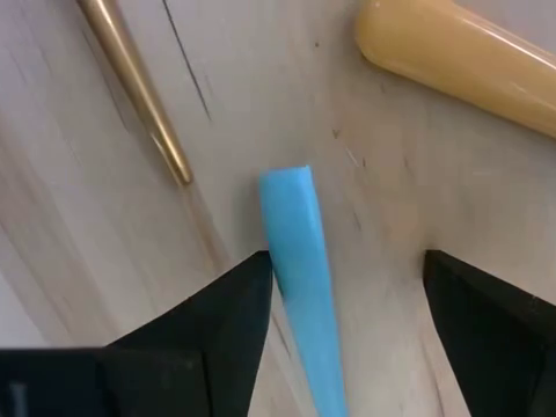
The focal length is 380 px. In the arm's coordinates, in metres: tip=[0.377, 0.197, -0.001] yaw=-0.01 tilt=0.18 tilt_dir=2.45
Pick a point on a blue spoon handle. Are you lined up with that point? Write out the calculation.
Blue spoon handle: pixel (299, 261)
Going straight down, the gripper lands at: (358, 267)
Error right in the picture: about -0.015 m
Error up in the picture: about 0.007 m
Picture right, in the arm's axes = (cos(yaw), sin(yaw)) = (cos(-0.01), sin(-0.01)) = (1.000, -0.010)
Picture up, in the arm's axes = (-sin(yaw), cos(yaw)) = (0.010, 1.000)
Move = error right * picture right + error up * picture up = -0.015 * (1.000, -0.010) + 0.007 * (0.010, 1.000) = (-0.015, 0.007) m
Target = tip + move = (0.377, 0.197) + (-0.015, 0.007) = (0.362, 0.204) m
Distance to move = sqrt((-0.015)^2 + 0.007^2) = 0.017 m
Lined up (within 0.02 m)? 0.017 < 0.02, so yes
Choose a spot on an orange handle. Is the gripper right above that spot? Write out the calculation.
Orange handle: pixel (533, 80)
Going straight down, the gripper lands at: (358, 267)
Error right in the picture: about 0.038 m
Error up in the picture: about 0.050 m
Picture right, in the arm's axes = (cos(yaw), sin(yaw)) = (cos(-0.01), sin(-0.01)) = (1.000, -0.010)
Picture up, in the arm's axes = (-sin(yaw), cos(yaw)) = (0.010, 1.000)
Move = error right * picture right + error up * picture up = 0.038 * (1.000, -0.010) + 0.050 * (0.010, 1.000) = (0.038, 0.050) m
Target = tip + move = (0.377, 0.197) + (0.038, 0.050) = (0.415, 0.247) m
Distance to move = sqrt(0.038^2 + 0.050^2) = 0.063 m
Lined up (within 0.02 m)? 0.063 >= 0.02, so no
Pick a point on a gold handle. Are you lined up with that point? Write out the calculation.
Gold handle: pixel (133, 94)
Going straight down, the gripper lands at: (358, 267)
Error right in the picture: about -0.057 m
Error up in the picture: about 0.048 m
Picture right, in the arm's axes = (cos(yaw), sin(yaw)) = (cos(-0.01), sin(-0.01)) = (1.000, -0.010)
Picture up, in the arm's axes = (-sin(yaw), cos(yaw)) = (0.010, 1.000)
Move = error right * picture right + error up * picture up = -0.057 * (1.000, -0.010) + 0.048 * (0.010, 1.000) = (-0.057, 0.049) m
Target = tip + move = (0.377, 0.197) + (-0.057, 0.049) = (0.320, 0.246) m
Distance to move = sqrt((-0.057)^2 + 0.049^2) = 0.075 m
Lined up (within 0.02 m)? 0.075 >= 0.02, so no
